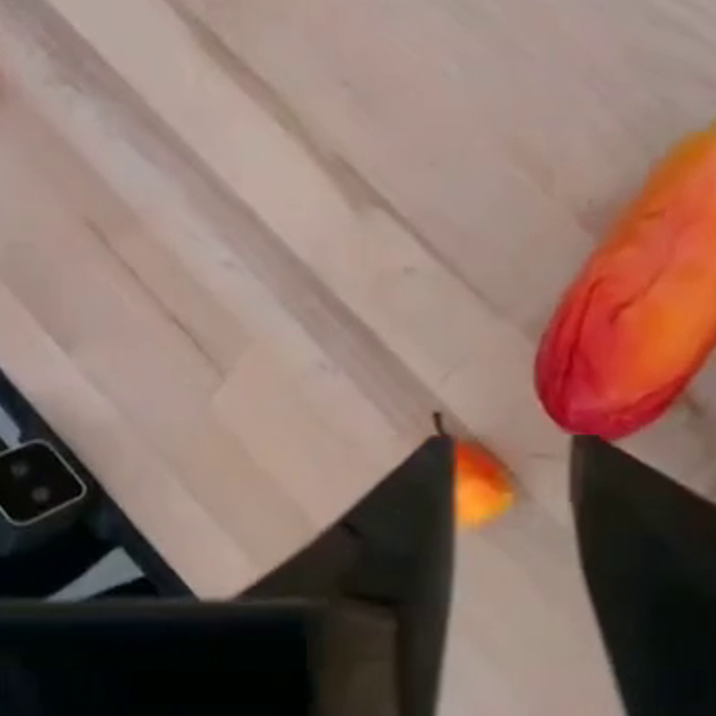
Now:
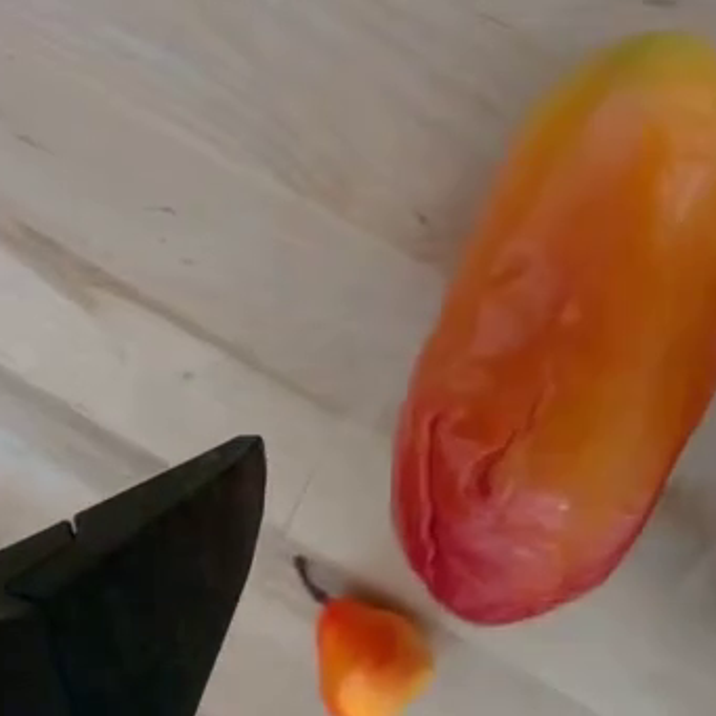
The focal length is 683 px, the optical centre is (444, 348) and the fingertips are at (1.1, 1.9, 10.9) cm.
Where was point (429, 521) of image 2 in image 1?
[571, 343]
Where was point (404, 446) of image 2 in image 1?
[568, 299]
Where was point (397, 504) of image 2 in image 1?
[546, 347]
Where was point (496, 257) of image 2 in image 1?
[647, 205]
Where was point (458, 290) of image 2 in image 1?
[619, 222]
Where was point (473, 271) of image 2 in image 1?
[632, 213]
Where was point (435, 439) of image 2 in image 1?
[592, 293]
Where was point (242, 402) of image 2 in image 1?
[440, 295]
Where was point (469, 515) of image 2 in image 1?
[597, 341]
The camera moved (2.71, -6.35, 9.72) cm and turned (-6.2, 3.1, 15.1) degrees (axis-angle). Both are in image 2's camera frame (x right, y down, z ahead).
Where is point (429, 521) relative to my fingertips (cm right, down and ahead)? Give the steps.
In image 1: (571, 343)
Lens distortion: small
Corrected for the turn = (571, 343) rotated by (6.2, -3.1, -15.1) degrees = (519, 242)
Shift in y = 242 - 521 = -279 px
Pixels from centre = 242 - 348 = -106 px
Depth = (focal length · move down - pixels from centre · move ahead) / shift = (683 · (-6.35) - (-106) · 9.72) / (-279) = (-4337.05 - (-1030.32)) / (-279) = -3306.73 / (-279) = 11.9 cm
Right of the camera = (x - centre x) · depth / focal length = (429 - 444) · 11.9 / 683 = -0.3 cm
Down from the camera = (y - centre y) · depth / focal length = (521 - 348) · 11.9 / 683 = 3.0 cm
From the fingertips = (right, down, depth) - fingertips = (-0.3, 3.0, 11.9) - (1.1, 1.9, 10.9) = (-1.4, 1.1, 1.0) cm
If I closed now, would that point be between the fingertips? maybe
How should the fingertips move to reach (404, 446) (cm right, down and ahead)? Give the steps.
In image 1: (568, 299)
Lens distortion: small
Corrected for the turn = (568, 299) rotated by (6.2, -3.1, -15.1) degrees = (505, 199)
Shift in y = 199 - 446 = -247 px
Pixels from centre = 199 - 348 = -149 px
Depth = (focal length · move down - pixels from centre · move ahead) / shift = (683 · (-6.35) - (-149) · 9.72) / (-247) = (-4337.05 - (-1448.28)) / (-247) = -2888.77 / (-247) = 11.7 cm
Right of the camera = (x - centre x) · depth / focal length = (404 - 444) · 11.7 / 683 = -0.7 cm
Down from the camera = (y - centre y) · depth / focal length = (446 - 348) · 11.7 / 683 = 1.7 cm
From the fingertips = (right, down, depth) - fingertips = (-0.7, 1.7, 11.7) - (1.1, 1.9, 10.9) = (-1.8, -0.2, 0.8) cm
If I closed now, would that point be between the fingertips? maybe
